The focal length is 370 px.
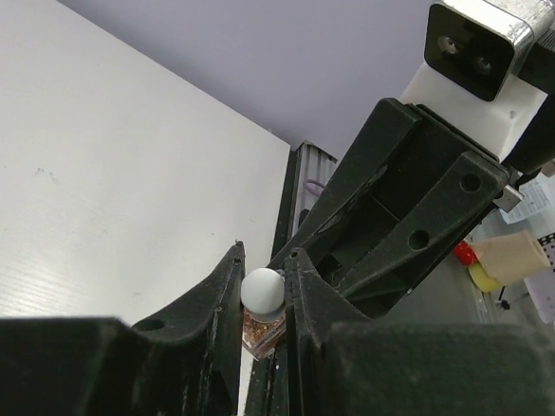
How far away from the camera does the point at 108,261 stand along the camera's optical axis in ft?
1.42

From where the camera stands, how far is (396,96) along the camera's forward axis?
2.386 ft

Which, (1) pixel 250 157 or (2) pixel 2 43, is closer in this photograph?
(2) pixel 2 43

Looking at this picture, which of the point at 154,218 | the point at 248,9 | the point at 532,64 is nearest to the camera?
the point at 532,64

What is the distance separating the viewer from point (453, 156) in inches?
6.72

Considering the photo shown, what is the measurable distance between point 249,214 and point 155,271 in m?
0.19

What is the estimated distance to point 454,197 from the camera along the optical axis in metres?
0.16

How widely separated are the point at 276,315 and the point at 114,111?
0.55 meters

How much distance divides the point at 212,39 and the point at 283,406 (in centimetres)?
61.6

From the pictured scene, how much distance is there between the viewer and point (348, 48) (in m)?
0.67

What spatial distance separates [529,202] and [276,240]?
8.192 ft

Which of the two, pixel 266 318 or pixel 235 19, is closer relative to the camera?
pixel 266 318

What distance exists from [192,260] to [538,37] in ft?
1.44

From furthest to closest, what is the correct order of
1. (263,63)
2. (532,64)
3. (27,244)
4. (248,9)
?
(263,63)
(248,9)
(27,244)
(532,64)

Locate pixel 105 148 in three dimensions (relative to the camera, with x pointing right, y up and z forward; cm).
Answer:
(-24.0, 8.3, 52.3)

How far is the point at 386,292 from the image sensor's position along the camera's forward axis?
0.19 metres

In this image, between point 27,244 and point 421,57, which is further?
point 421,57

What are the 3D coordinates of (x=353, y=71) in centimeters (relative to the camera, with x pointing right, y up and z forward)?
(14.4, 25.9, 70.1)

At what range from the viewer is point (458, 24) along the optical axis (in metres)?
0.15

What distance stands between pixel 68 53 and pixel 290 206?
0.43 meters

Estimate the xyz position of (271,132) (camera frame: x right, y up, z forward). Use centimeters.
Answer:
(-1.2, 16.5, 81.1)

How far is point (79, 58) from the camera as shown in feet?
1.95

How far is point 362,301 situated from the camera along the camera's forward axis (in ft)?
0.61
